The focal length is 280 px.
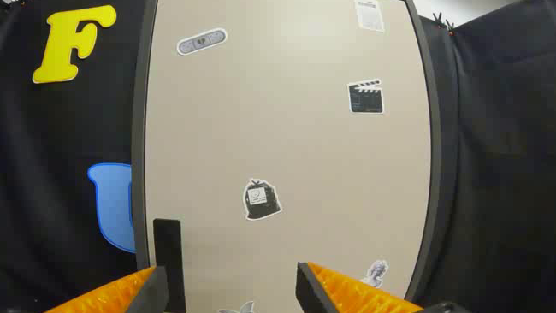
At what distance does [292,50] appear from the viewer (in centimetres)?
30.5

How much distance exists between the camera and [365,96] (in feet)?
1.03

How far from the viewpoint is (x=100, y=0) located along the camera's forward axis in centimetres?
66.9

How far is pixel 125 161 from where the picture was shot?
26.49 inches

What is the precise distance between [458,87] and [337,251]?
1.04 metres

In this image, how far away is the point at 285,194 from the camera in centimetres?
30.5

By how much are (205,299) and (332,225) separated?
18.8 cm

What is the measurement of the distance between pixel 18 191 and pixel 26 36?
0.62 m

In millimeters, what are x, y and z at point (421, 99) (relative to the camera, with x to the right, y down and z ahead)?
(186, -80, 321)

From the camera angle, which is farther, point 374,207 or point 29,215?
point 29,215

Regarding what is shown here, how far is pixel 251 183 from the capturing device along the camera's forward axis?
0.987ft

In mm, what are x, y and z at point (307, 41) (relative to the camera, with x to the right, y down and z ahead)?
(39, -155, 307)

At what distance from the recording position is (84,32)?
0.65m

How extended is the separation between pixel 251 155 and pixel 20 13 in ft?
3.70

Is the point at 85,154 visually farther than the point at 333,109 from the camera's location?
Yes

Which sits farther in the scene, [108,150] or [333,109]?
[108,150]

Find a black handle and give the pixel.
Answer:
(168,262)

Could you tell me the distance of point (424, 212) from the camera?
32.3 cm
